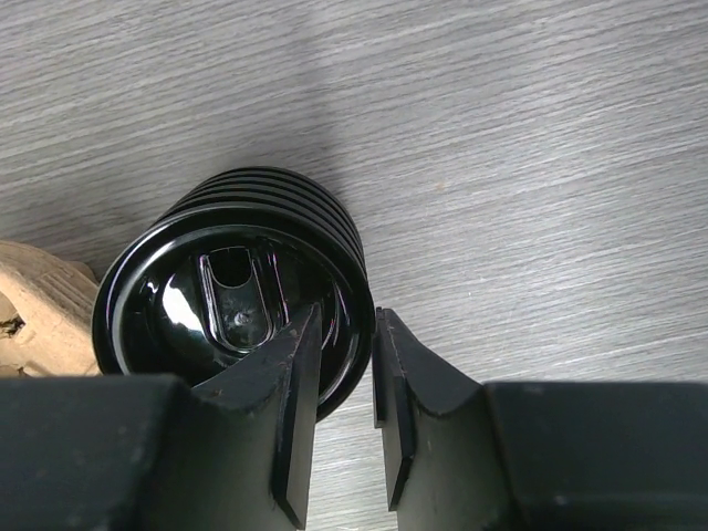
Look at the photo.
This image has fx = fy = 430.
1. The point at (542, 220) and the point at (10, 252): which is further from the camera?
point at (542, 220)
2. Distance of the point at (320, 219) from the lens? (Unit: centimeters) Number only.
14.7
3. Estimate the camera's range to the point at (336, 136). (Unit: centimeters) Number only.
19.9
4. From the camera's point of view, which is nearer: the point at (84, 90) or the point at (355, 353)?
point at (355, 353)
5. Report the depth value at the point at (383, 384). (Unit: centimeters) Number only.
10.5
